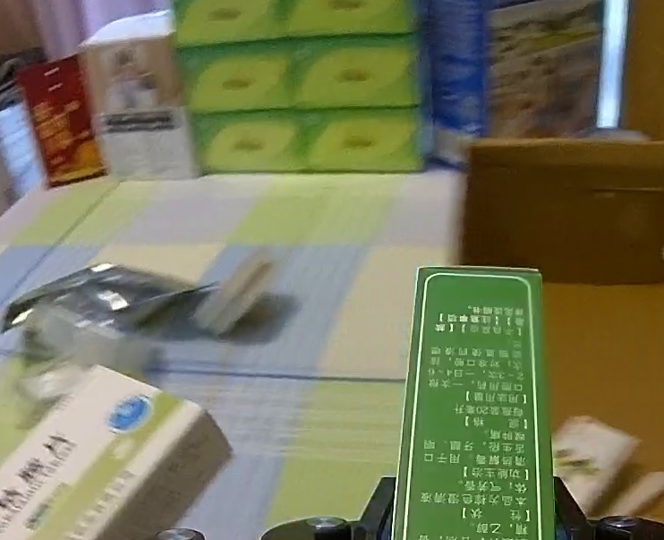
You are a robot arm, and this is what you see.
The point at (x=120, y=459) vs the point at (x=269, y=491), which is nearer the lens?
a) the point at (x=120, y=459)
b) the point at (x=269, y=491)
a)
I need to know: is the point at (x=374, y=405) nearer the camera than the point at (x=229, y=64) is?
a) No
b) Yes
b)
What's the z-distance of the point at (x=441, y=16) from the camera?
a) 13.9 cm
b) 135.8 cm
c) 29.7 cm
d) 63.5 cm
d)
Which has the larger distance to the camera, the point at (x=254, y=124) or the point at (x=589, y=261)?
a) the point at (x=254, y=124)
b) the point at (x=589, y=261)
a)
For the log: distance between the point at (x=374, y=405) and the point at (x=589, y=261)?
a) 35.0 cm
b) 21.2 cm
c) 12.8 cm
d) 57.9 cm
b)
